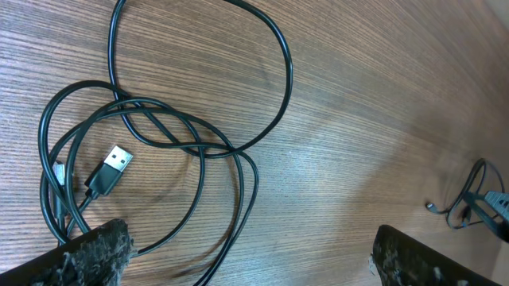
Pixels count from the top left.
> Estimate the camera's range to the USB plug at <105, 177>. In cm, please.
15.6 cm or so.
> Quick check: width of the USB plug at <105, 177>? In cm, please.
1.5 cm or so.
